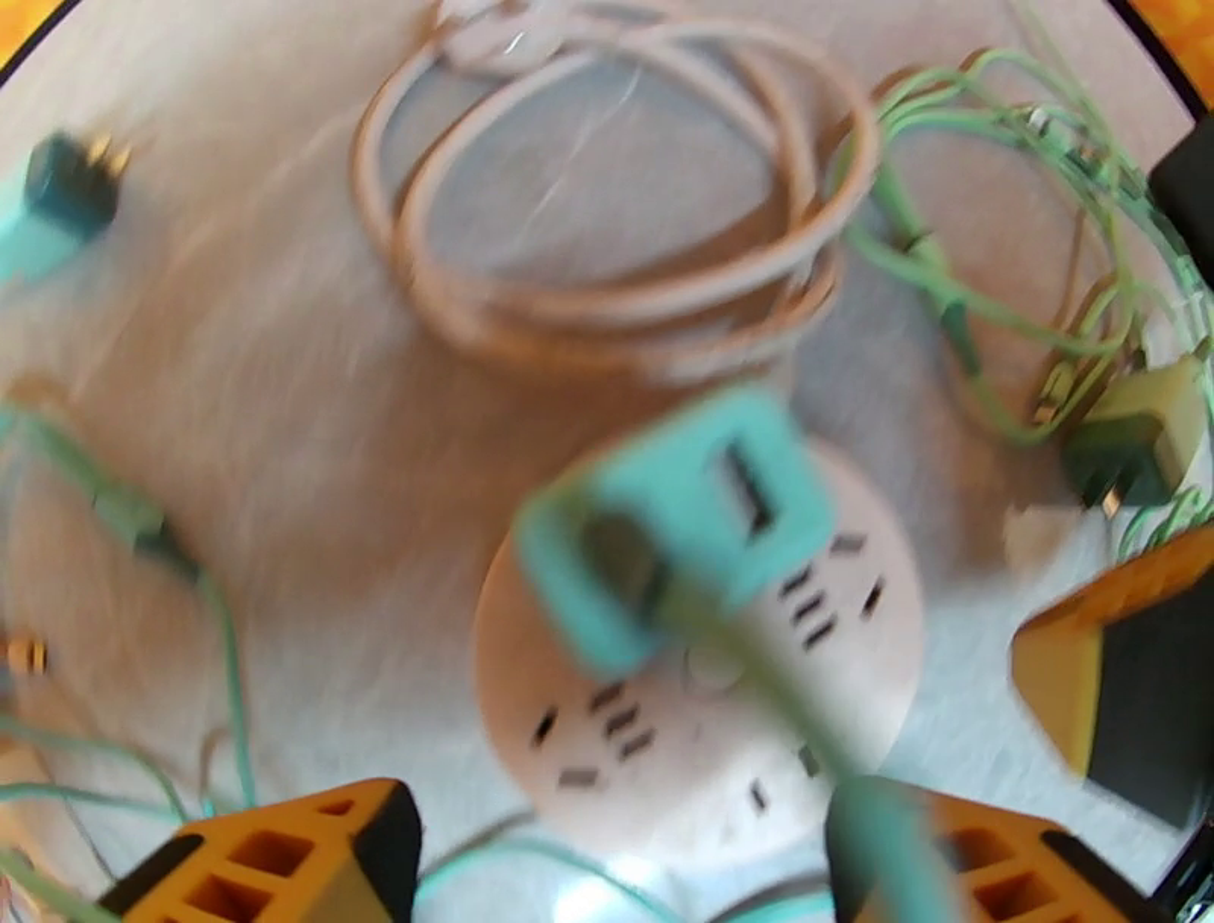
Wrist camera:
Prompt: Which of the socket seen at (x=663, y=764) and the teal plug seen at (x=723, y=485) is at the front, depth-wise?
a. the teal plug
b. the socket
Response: a

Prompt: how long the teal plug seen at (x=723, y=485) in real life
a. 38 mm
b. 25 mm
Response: a

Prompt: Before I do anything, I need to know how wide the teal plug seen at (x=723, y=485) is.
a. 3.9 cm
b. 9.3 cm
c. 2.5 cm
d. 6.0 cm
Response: c

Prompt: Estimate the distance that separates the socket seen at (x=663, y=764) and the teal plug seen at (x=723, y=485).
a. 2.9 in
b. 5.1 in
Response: a

